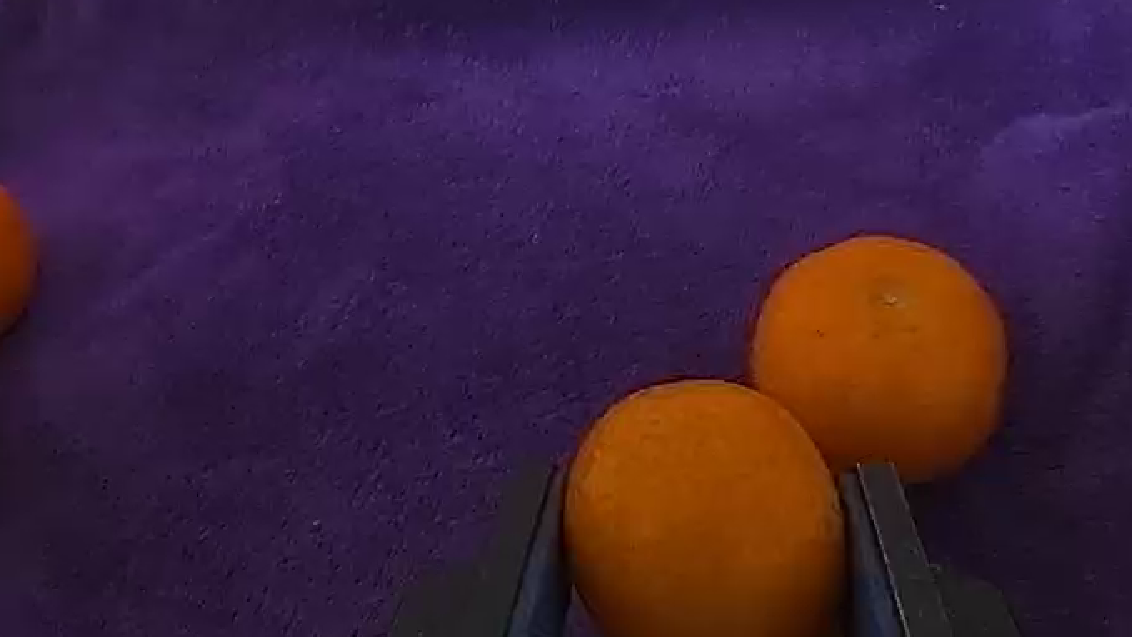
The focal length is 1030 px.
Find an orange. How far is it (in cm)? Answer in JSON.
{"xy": [697, 499], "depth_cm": 10.2}
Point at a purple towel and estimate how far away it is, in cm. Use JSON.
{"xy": [382, 199], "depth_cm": 21.8}
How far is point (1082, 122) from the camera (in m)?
0.180
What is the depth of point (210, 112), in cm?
25.1
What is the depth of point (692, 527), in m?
0.100
